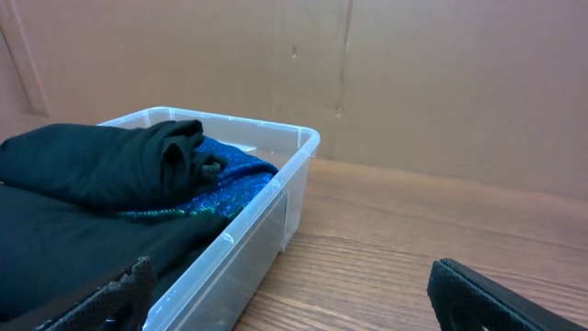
Query: Quick check: fingertips to the glittery blue cloth near <248, 173>, along the approach axis, how far (centimeters)? A rough figure will do. Reply in plain English.
Result: Roughly 22 centimeters.
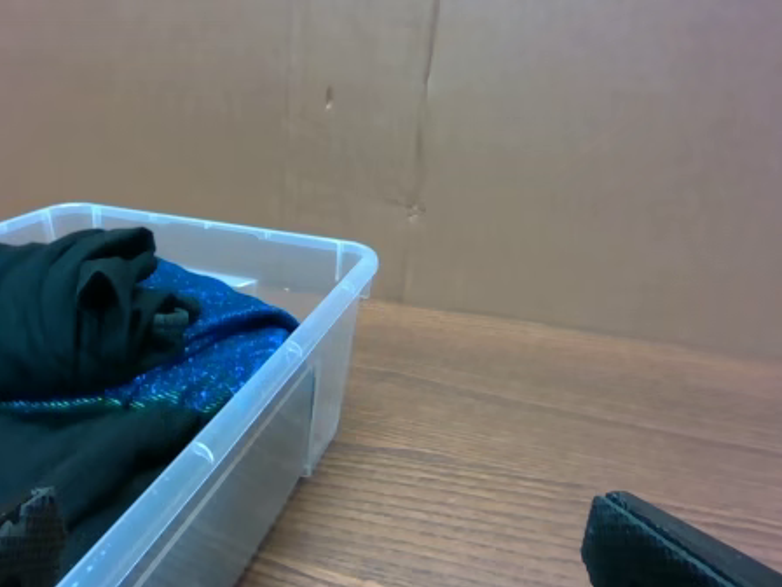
Query: Quick check: fingertips to the glittery blue cloth near <236, 334>, along the approach axis, how far (centimeters)? A rough figure will do. Reply in plain English.
Result: Roughly 21 centimeters.
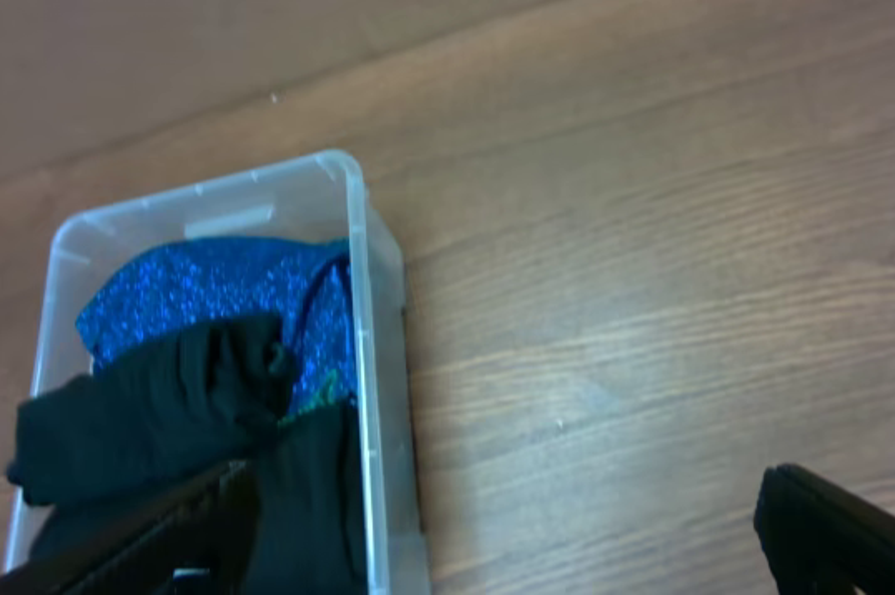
Query: Quick check: fingertips to the glittery blue cloth near <215, 278>, along the approach axis, how far (centimeters)? A rough figure will do. Reply in plain English.
Result: Roughly 32 centimeters.
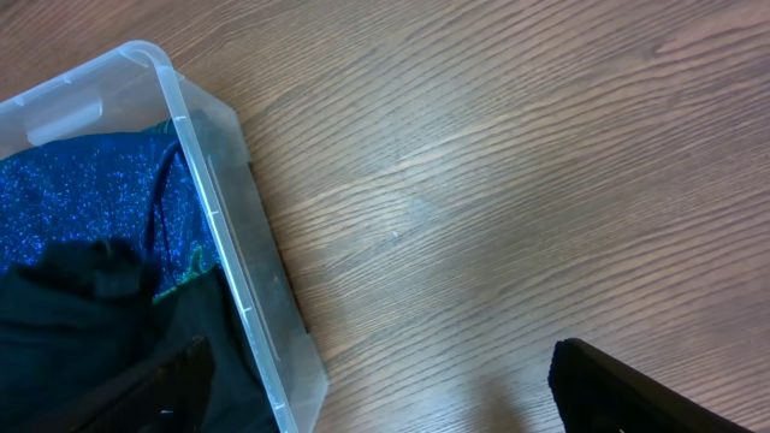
Query: Quick check: fingertips to the glittery blue cloth near <78, 181>, along the approach axis, how far (centimeters)? A rough figure will do. Reply in plain English.
Result: Roughly 25 centimeters.
